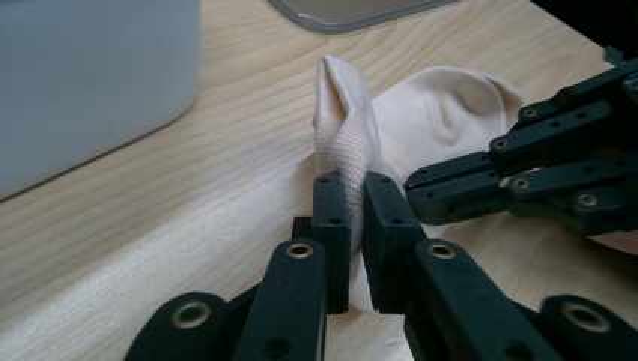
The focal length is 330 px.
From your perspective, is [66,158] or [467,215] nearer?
[66,158]

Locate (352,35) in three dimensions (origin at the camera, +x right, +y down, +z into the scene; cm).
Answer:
(2.6, -11.3, 25.4)

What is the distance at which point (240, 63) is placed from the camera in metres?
0.201

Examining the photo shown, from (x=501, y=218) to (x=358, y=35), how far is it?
0.170 meters

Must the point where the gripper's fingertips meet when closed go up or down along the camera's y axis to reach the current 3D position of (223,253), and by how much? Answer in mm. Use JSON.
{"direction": "down", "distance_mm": 22}

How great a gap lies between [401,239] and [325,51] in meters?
0.190

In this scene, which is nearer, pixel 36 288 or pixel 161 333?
pixel 161 333

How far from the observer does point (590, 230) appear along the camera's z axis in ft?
0.403

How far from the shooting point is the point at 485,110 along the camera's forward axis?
207 millimetres

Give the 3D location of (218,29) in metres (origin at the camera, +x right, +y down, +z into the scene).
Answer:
(-0.066, -0.100, 0.215)

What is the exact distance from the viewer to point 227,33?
21.5 cm

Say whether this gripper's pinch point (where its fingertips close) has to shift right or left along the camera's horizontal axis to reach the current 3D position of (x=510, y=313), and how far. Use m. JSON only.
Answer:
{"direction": "right", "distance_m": 0.020}

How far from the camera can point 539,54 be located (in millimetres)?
329

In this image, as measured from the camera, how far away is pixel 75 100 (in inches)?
4.39

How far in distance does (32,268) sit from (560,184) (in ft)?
0.645

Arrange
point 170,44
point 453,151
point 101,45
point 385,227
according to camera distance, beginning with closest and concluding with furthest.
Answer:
1. point 385,227
2. point 101,45
3. point 170,44
4. point 453,151

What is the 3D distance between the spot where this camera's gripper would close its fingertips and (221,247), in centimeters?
5.8

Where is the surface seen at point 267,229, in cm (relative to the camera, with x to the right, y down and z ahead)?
(-2.3, 2.2, 14.5)

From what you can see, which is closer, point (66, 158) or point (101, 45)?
point (101, 45)

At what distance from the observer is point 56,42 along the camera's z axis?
9.3 centimetres

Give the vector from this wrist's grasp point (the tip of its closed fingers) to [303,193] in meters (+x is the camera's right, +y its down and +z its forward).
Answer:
(-0.017, -0.001, 0.047)

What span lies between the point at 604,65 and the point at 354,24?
299 mm

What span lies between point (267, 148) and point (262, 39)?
0.094 m

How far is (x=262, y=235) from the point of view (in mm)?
143

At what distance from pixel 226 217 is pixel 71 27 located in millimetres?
84

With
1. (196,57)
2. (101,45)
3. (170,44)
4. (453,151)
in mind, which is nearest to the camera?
(101,45)

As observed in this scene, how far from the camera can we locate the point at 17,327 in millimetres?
104
